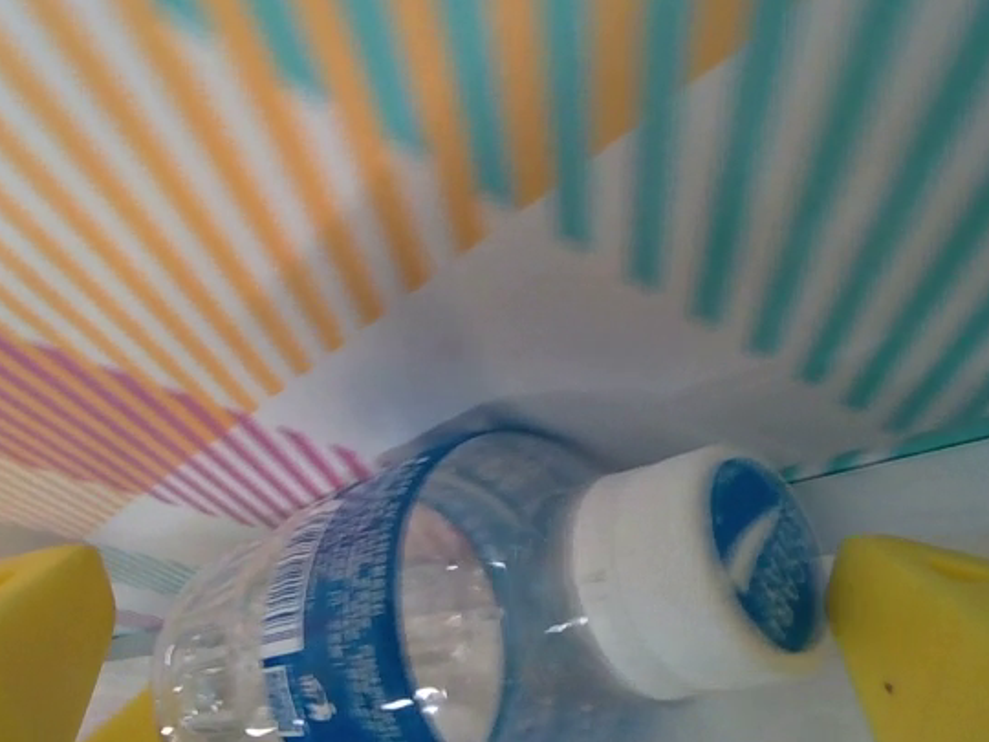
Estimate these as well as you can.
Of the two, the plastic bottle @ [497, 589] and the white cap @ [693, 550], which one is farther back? The plastic bottle is the more distant one.
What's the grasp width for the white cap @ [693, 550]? roughly 3 centimeters
